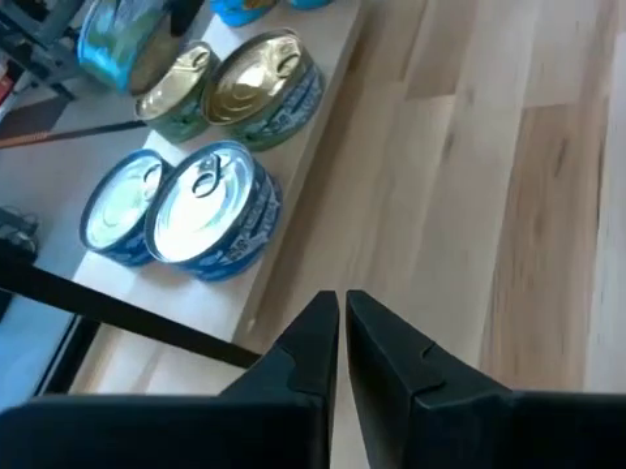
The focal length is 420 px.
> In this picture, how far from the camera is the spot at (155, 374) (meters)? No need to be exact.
About 0.31 m.
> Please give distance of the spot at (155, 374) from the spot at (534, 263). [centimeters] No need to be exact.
About 26 cm.
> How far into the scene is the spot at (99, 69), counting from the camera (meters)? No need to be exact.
About 0.26 m.
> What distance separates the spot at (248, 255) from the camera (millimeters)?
About 241 mm.
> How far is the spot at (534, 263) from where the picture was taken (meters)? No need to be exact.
About 0.21 m.
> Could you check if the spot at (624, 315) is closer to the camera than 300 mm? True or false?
True.
